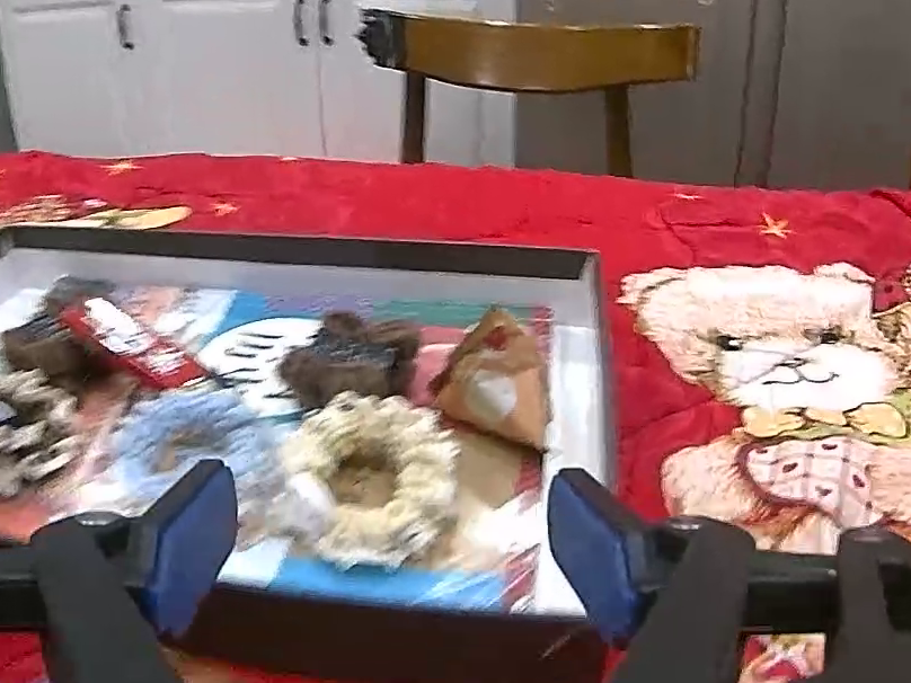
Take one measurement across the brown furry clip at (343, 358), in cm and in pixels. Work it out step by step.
Actual size ~ 6.0 cm
Edge pixels: (275, 370), (419, 346)
Size in the image = sqrt((419 - 275)**2 + (370 - 346)**2) = 146 px
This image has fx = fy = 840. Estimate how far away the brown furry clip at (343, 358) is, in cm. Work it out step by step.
Depth = focal length * actual size / size in the image = 840 * 6.0 / 146 = 34.5 cm
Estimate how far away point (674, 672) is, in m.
0.062
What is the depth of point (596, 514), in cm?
10.6
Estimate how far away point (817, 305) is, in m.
0.399
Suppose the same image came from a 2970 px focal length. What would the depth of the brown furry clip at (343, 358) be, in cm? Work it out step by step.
Depth = focal length * actual size / size in the image = 2970 * 6.0 / 146 = 122.1 cm
